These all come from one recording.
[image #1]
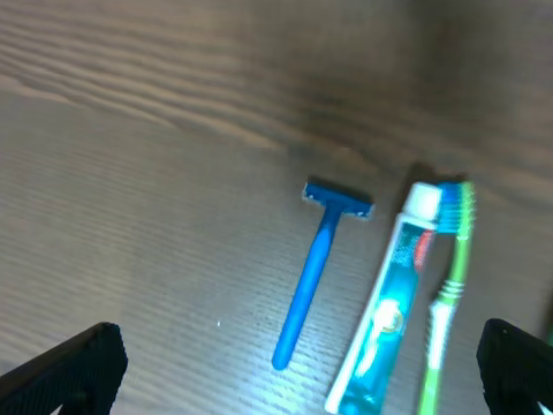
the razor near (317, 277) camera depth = 0.228m
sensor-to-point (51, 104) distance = 0.270m
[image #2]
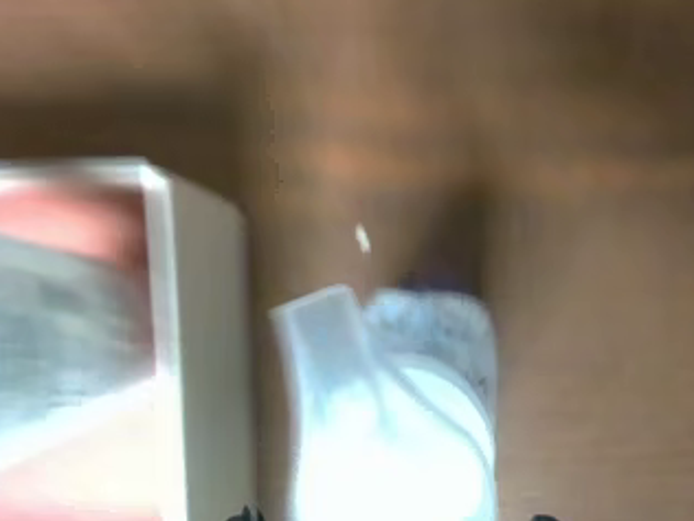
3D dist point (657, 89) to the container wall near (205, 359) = 0.201m
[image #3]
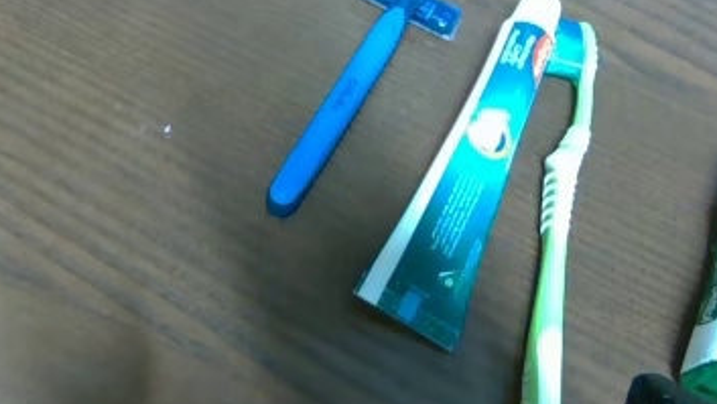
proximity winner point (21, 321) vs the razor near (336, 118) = Point (21, 321)
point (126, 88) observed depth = 0.219m
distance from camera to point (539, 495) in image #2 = 0.273m
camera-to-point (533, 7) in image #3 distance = 0.255m
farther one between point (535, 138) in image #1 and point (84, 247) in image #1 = Point (84, 247) in image #1
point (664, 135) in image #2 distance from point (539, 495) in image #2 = 0.151m
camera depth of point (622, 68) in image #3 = 0.281m
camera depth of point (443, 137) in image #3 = 0.241m
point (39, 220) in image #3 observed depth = 0.189m
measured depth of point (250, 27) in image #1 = 0.243m
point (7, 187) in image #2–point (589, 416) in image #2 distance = 0.219m
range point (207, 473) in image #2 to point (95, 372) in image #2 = 0.052m
